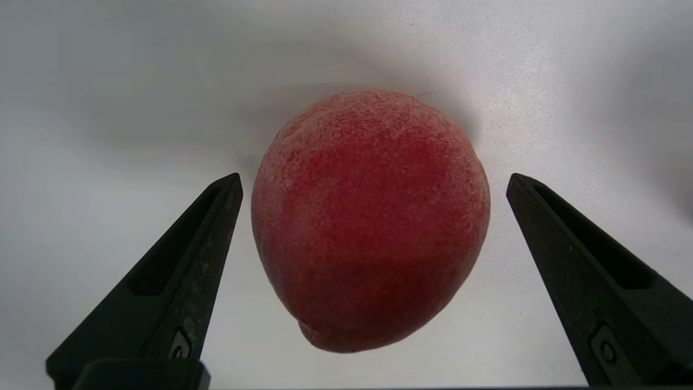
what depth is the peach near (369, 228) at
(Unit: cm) 7.9cm
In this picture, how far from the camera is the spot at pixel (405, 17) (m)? 0.122m
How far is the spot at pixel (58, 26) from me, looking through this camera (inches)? 4.9in
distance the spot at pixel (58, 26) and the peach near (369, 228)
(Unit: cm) 13.0cm
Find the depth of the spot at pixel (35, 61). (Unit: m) 0.129m
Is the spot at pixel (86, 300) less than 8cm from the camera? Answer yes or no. No
